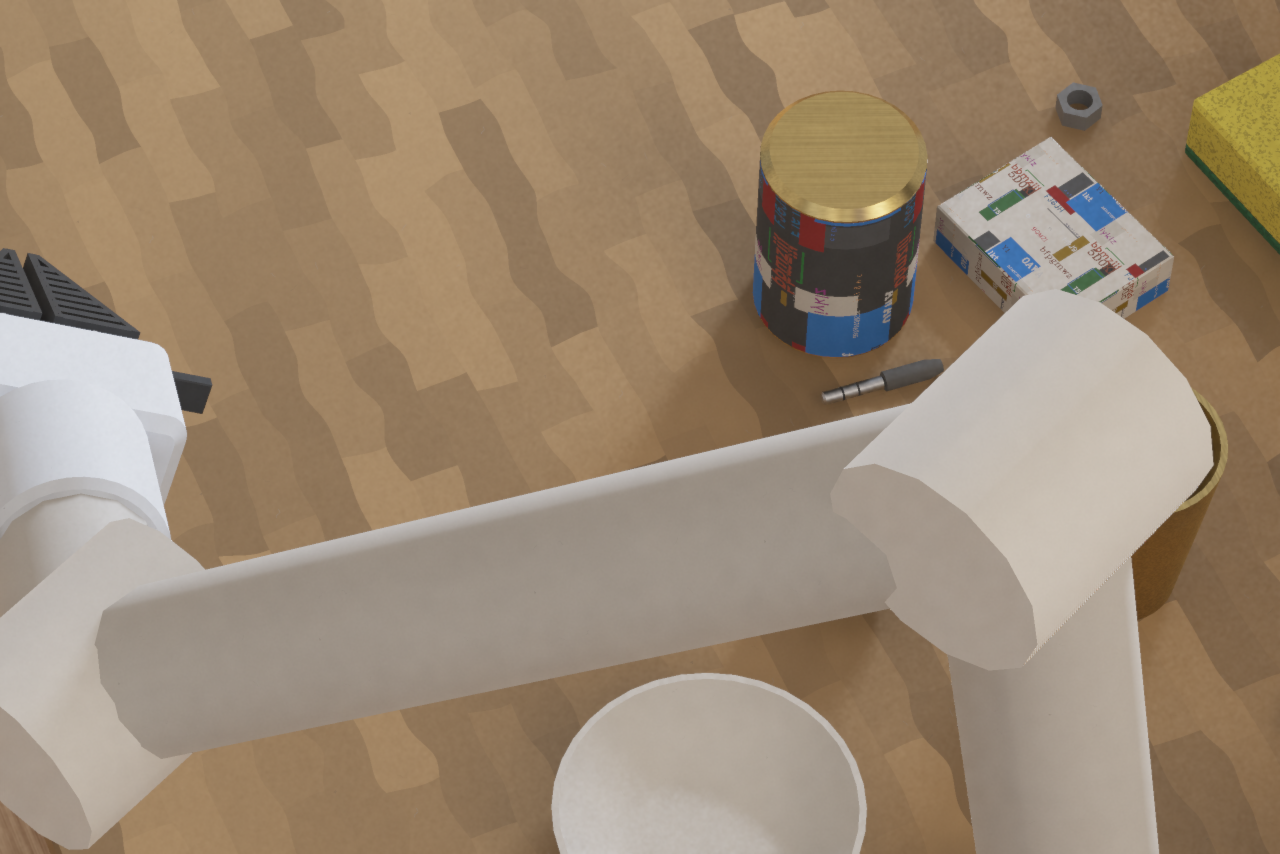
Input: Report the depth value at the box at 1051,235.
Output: Roughly 6.6 feet from the viewpoint.
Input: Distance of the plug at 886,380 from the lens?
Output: It's roughly 6.5 feet from the lens.
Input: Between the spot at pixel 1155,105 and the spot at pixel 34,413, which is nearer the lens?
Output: Pretty sure it's the spot at pixel 34,413.
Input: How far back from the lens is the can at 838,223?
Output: Maybe 6.3 feet.
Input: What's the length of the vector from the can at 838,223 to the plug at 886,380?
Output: About 0.3 feet apart.
